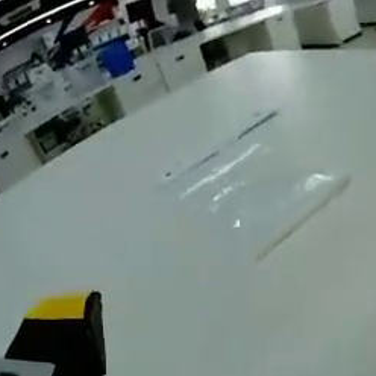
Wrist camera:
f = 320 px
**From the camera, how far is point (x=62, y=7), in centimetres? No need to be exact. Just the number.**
506

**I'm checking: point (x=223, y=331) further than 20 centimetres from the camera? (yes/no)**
Yes.

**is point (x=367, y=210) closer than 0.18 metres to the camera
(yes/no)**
No.

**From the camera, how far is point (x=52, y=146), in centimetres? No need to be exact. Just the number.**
391

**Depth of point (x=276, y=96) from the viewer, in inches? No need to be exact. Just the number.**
29

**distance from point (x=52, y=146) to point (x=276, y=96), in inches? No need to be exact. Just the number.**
148

